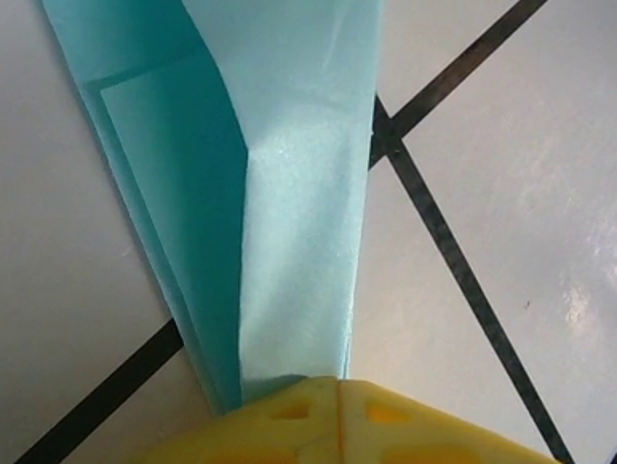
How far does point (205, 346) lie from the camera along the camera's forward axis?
8.5cm

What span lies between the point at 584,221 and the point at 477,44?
1.87 inches

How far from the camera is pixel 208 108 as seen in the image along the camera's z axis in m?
0.08

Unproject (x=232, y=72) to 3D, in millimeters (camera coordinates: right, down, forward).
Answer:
(-10, -20, 80)

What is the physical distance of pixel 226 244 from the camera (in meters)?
0.08

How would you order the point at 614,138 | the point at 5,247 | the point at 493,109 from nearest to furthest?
1. the point at 5,247
2. the point at 493,109
3. the point at 614,138

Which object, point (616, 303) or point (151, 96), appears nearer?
point (151, 96)

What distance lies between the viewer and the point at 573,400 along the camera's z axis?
13.5 cm

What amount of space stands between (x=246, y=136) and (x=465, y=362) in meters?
0.06

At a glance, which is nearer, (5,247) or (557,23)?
(5,247)

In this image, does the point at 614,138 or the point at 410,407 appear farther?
the point at 614,138

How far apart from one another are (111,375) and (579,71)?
0.338 feet

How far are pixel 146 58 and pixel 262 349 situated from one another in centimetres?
4.1

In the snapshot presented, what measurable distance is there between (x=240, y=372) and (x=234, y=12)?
0.05 m

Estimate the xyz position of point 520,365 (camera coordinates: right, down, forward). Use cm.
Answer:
(4.1, 2.6, 12.4)

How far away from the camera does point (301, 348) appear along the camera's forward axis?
9.1 cm

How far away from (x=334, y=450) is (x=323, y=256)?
0.03 metres

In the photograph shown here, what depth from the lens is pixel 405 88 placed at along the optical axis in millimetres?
100

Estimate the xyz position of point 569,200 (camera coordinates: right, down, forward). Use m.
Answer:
(0.053, -0.006, 0.127)

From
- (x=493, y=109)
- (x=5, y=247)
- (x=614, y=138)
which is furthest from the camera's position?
(x=614, y=138)

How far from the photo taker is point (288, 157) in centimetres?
8.5

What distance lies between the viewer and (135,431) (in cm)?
8.3

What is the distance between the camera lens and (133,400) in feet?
0.27
